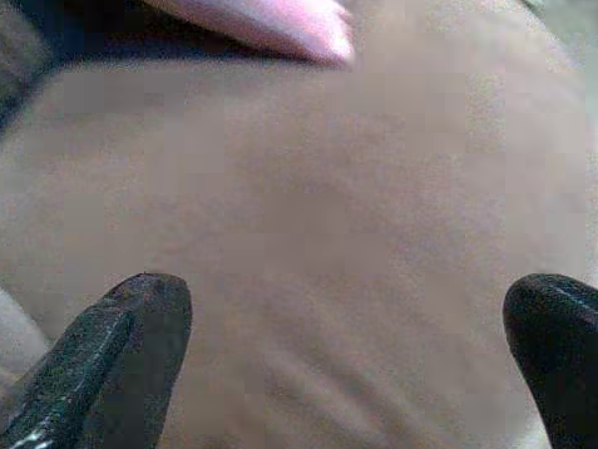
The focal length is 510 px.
Find the distance between the point at (360, 39) and the camera. No need to be exact. Answer: About 420 millimetres.
The point at (324, 320) is it farther from camera than the point at (226, 226)? Answer: No.
For my depth test, please say which of the point at (596, 186) and the point at (144, 109) is the farther object. Answer: The point at (144, 109).
Depth estimate for the point at (316, 258), please. No need to be exact. Answer: About 280 millimetres.
